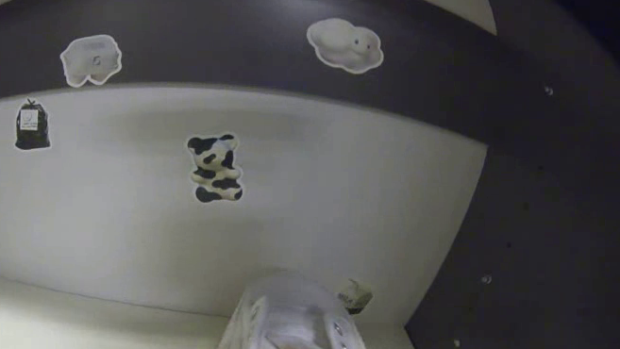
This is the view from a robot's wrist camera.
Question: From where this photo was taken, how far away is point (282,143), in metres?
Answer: Approximately 0.189 metres

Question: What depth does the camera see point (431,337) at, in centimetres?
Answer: Approximately 21.6 centimetres

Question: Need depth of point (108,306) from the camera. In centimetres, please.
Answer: Approximately 19.2 centimetres

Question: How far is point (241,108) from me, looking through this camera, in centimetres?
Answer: Approximately 17.8 centimetres

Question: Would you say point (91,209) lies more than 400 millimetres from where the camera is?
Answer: No

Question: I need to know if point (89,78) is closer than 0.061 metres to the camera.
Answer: No

